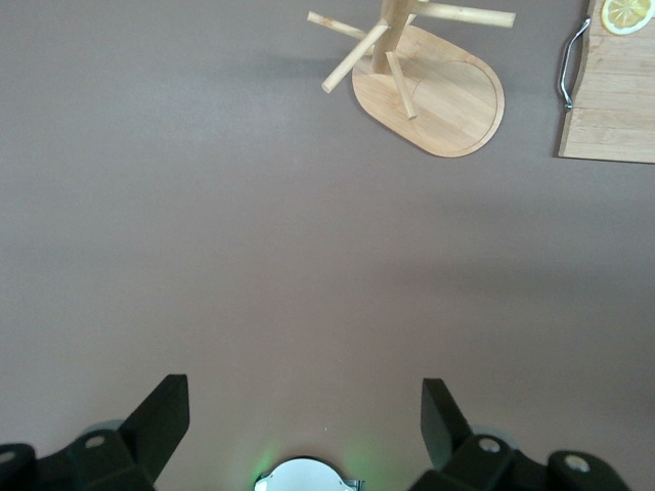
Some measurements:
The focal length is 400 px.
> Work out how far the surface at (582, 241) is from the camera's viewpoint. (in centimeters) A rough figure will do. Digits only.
59
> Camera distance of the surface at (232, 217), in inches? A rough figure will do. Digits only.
24
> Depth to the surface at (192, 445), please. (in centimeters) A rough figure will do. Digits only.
73
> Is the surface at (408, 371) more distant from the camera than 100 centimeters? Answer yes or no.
No.
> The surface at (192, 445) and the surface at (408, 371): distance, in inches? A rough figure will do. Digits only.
17
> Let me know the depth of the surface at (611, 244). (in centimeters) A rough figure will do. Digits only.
59
